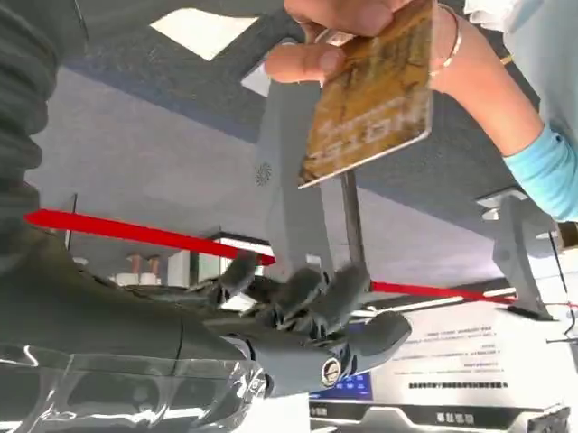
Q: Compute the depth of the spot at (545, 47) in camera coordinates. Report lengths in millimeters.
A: 594 mm or so.
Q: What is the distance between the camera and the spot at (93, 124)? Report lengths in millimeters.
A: 1948 mm, roughly.
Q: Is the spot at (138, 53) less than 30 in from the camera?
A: No
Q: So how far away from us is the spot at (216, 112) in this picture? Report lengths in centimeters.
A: About 196.4 cm.
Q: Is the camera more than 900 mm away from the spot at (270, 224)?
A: Yes
